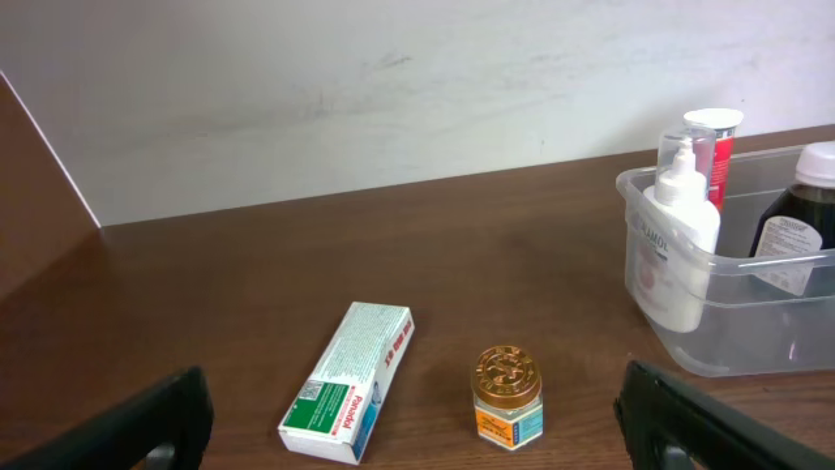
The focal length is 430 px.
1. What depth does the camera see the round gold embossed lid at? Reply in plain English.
Along the camera's viewing axis, the round gold embossed lid is 0.241 metres out.
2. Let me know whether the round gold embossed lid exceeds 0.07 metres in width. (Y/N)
N
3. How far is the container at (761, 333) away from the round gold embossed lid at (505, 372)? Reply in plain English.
In the real scene, the container at (761, 333) and the round gold embossed lid at (505, 372) are separated by 0.157 metres, point to point.
